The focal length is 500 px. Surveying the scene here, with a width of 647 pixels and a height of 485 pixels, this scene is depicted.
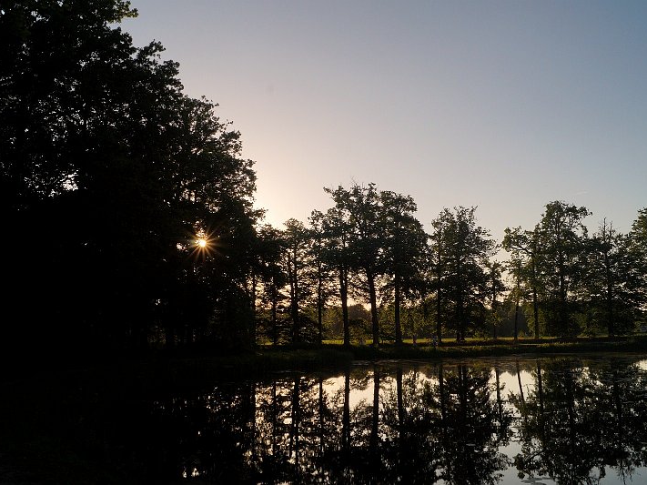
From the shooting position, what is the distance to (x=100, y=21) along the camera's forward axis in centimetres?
2639

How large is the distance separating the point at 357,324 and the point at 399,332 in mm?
7182

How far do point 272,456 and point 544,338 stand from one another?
6735 centimetres

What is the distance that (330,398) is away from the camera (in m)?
23.2

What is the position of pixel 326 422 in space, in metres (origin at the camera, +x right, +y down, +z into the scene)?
(0.09, 6.20, 17.33)

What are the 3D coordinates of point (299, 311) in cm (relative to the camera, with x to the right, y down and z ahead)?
(-319, 933, 6787)

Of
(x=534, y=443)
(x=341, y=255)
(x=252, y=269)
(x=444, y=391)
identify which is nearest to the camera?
(x=534, y=443)

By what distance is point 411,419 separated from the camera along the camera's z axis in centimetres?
1782

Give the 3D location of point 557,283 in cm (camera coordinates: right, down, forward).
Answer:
(3028, 531, 6527)

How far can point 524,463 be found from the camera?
1216 centimetres

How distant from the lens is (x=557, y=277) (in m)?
65.4

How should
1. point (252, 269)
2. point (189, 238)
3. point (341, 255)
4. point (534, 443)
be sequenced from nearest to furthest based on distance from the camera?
point (534, 443) < point (189, 238) < point (252, 269) < point (341, 255)

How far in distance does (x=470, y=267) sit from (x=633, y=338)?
64.4 ft

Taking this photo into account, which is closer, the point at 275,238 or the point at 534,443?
the point at 534,443

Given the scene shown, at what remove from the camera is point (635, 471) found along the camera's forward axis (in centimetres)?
1134

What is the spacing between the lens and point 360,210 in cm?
6029

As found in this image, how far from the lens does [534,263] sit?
2624 inches

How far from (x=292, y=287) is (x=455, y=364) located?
28820 millimetres

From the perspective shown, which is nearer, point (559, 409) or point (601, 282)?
point (559, 409)

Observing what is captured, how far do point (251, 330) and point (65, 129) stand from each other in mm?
23933

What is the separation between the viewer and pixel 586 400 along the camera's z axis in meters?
20.2

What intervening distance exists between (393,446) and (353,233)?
46.8m
